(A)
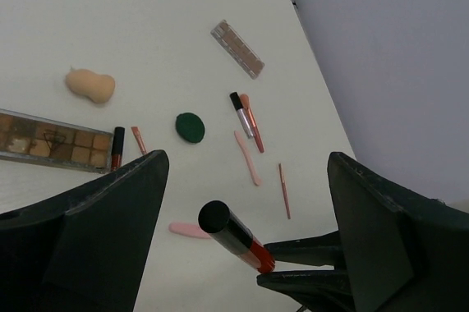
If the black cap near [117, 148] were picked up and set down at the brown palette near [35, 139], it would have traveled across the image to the left.
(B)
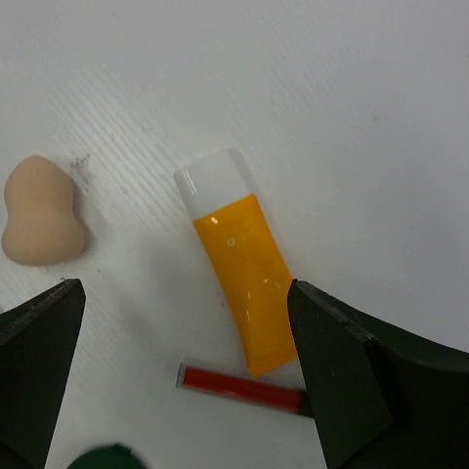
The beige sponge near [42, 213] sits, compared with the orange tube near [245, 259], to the left in the photo.
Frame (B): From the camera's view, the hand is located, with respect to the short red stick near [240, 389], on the left.
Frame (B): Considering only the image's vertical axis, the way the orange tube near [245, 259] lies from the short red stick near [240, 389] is up.
